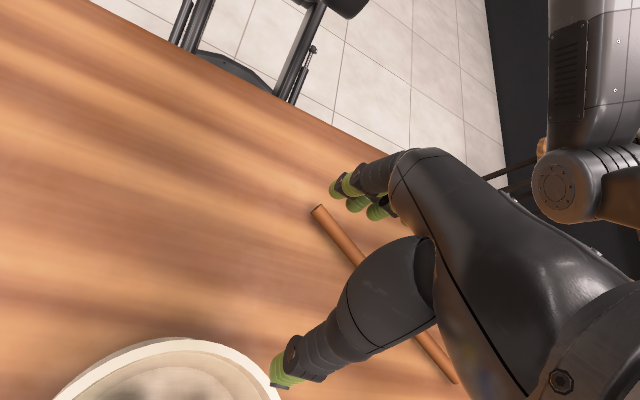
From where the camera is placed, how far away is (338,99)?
5.133 feet

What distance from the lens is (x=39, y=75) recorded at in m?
0.247

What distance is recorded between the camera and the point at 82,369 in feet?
0.685

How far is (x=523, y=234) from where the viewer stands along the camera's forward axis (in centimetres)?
7.7

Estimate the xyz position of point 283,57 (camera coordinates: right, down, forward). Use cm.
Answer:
(-17.0, -66.3, 145.8)

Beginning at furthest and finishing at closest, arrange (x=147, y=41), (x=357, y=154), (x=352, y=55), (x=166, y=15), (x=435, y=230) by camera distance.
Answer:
(x=352, y=55), (x=166, y=15), (x=357, y=154), (x=147, y=41), (x=435, y=230)

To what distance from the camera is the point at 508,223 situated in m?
0.082

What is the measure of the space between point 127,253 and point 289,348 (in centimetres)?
16.8

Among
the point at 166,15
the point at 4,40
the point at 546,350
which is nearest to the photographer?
the point at 546,350

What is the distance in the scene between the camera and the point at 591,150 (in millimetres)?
368

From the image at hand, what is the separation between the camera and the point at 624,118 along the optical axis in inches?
13.72

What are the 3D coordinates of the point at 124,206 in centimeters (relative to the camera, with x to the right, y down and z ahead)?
(-15.6, 0.5, 25.0)

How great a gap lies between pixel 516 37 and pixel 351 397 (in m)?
3.159

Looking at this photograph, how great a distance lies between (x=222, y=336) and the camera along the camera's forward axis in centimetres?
25.8

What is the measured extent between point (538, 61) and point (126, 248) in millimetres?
2926

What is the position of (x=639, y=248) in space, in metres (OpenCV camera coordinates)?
(1.532, 0.233, 1.501)

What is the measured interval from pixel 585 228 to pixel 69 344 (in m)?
2.216

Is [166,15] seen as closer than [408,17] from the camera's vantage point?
Yes

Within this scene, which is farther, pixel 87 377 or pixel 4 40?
pixel 4 40

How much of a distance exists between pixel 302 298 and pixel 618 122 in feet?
1.306

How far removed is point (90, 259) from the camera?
229 mm

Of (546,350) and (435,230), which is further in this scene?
(435,230)

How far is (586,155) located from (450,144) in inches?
67.53
